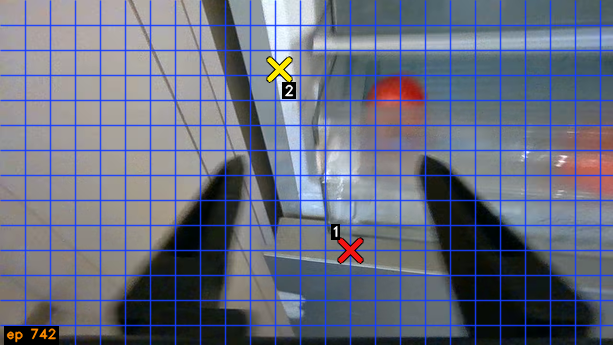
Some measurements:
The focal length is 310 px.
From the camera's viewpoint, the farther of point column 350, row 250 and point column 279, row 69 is point column 350, row 250.
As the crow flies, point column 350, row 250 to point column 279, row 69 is 222 mm.
